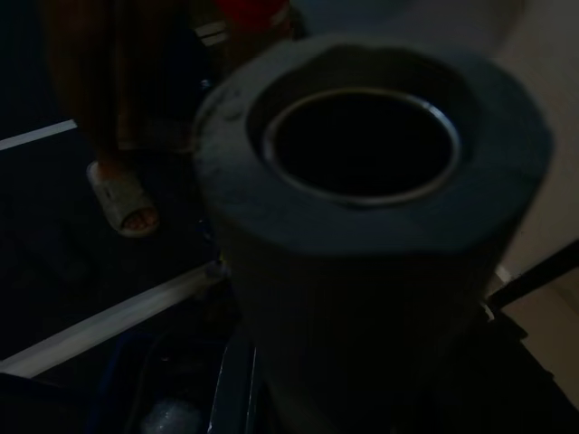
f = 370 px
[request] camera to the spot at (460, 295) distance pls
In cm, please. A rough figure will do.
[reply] It's about 5 cm away.
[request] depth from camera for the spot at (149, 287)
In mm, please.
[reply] Roughly 748 mm from the viewpoint.
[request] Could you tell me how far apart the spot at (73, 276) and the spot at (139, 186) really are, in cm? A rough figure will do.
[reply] They're about 24 cm apart.
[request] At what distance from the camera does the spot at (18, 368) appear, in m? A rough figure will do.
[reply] Maybe 0.67 m.
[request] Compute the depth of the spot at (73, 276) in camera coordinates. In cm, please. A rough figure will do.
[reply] About 74 cm from the camera.
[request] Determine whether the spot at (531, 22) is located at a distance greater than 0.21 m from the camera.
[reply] yes
